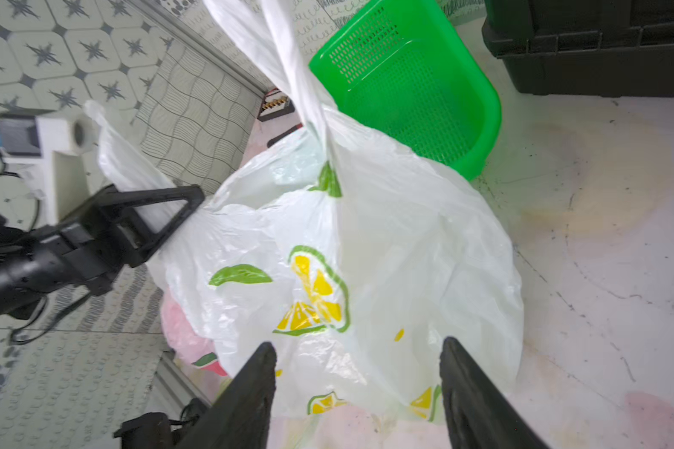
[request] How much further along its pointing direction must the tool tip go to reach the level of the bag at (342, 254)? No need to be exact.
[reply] 7 cm.
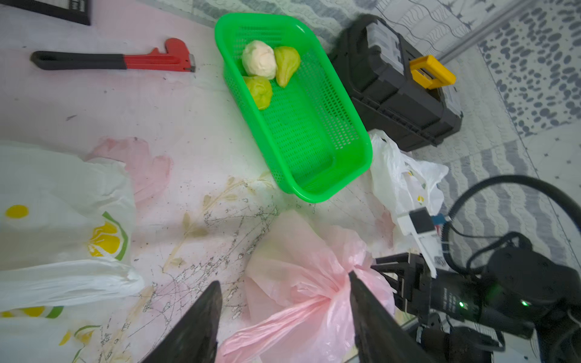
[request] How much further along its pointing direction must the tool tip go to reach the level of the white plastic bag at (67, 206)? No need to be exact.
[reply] 10 cm.
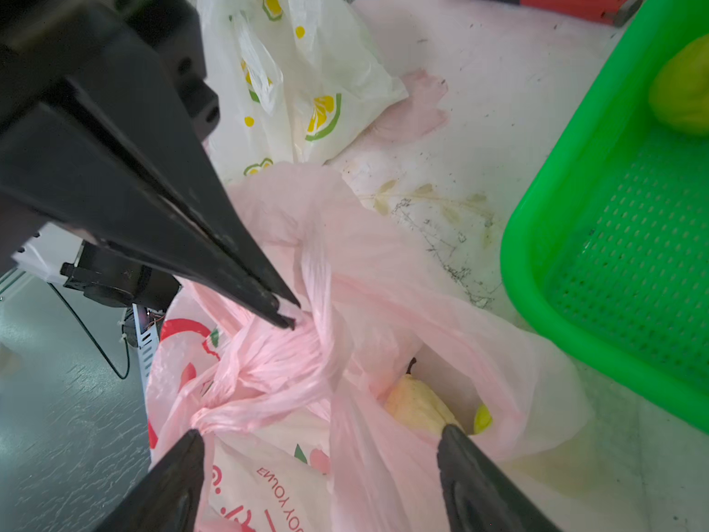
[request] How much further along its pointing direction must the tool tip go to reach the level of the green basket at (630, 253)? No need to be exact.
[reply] 18 cm.
